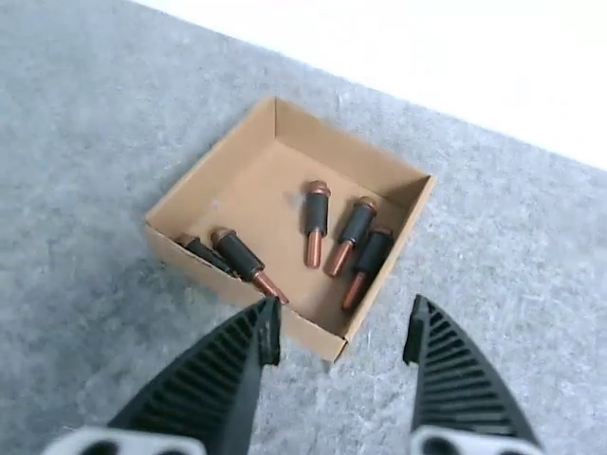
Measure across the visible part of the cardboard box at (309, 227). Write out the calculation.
Actual size ≈ 15.7 cm
Edge pixels: (199, 161), (387, 273)
Size in the image = sqrt((387 - 199)^2 + (273 - 161)^2) = 219 px
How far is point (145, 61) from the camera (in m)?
0.441
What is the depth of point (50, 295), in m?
0.290
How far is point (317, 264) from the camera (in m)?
0.325
